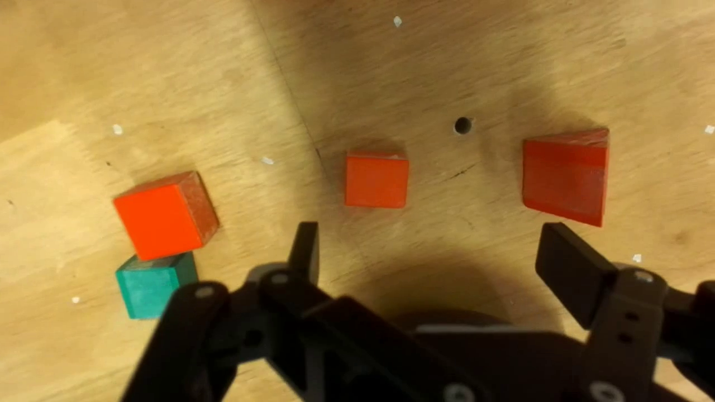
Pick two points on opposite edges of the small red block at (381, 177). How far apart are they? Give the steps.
Physical span ≈ 3.3 cm
Opposite edges: (344, 176), (408, 178)
Span in pixels = √((408 - 344)² + (178 - 176)²) = 64 px
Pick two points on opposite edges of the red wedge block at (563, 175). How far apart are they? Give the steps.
Physical span ≈ 4.4 cm
Opposite edges: (522, 175), (607, 177)
Span in pixels = √((607 - 522)² + (177 - 175)²) = 85 px
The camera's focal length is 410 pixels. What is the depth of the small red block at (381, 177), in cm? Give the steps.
Distance = focal length · physical span / span in pixels = 410 · 3.3 / 64 = 21.1 cm
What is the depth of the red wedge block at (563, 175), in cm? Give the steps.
Distance = focal length · physical span / span in pixels = 410 · 4.4 / 85 = 21.2 cm
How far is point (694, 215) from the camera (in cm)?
24.0
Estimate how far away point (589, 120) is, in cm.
22.2
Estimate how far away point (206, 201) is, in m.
0.232
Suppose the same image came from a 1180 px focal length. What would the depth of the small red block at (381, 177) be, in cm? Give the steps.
Distance = focal length · physical span / span in pixels = 1180 · 3.3 / 64 = 60.8 cm
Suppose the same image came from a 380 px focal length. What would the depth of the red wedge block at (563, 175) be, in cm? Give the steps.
Distance = focal length · physical span / span in pixels = 380 · 4.4 / 85 = 19.7 cm
